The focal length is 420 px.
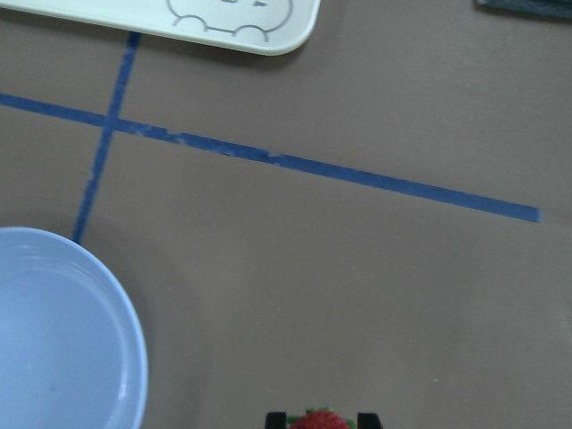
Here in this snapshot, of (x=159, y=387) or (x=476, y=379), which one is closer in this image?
(x=476, y=379)

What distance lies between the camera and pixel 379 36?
316 millimetres

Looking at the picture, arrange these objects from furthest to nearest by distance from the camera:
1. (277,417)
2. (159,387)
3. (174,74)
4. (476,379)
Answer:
(174,74) → (159,387) → (476,379) → (277,417)

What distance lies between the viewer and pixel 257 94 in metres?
0.320

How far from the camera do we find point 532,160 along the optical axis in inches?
11.56

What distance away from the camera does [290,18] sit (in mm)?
319

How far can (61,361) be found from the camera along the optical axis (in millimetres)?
305

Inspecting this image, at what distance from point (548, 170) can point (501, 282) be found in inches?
3.41

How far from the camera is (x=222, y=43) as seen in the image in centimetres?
31.6

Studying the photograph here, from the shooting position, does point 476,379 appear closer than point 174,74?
Yes

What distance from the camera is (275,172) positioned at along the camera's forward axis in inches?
12.23

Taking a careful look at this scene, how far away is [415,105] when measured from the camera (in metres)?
0.306

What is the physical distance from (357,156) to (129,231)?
0.181 meters

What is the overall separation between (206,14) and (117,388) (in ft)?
0.943

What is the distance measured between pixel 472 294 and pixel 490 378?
0.056 metres

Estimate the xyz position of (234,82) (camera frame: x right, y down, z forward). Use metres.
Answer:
(-0.040, -0.103, 0.323)

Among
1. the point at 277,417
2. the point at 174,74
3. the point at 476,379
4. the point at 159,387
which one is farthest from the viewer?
the point at 174,74

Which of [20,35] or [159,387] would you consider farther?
[20,35]

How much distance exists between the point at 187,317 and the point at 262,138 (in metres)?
0.144

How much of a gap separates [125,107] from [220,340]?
0.196 m

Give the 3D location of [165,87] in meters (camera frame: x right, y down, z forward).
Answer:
(-0.096, -0.100, 0.329)

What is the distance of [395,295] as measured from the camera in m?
0.290

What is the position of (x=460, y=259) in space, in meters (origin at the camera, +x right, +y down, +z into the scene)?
(0.121, 0.031, 0.289)
